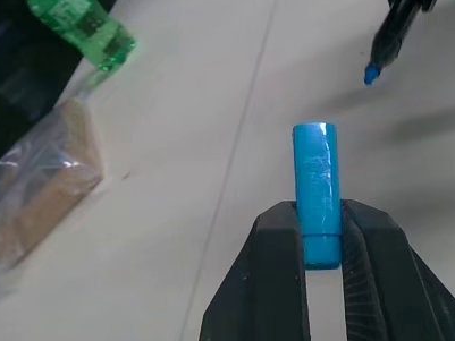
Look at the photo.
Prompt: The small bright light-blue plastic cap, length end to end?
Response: ~0.033 meters

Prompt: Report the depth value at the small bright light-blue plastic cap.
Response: ~0.098 meters

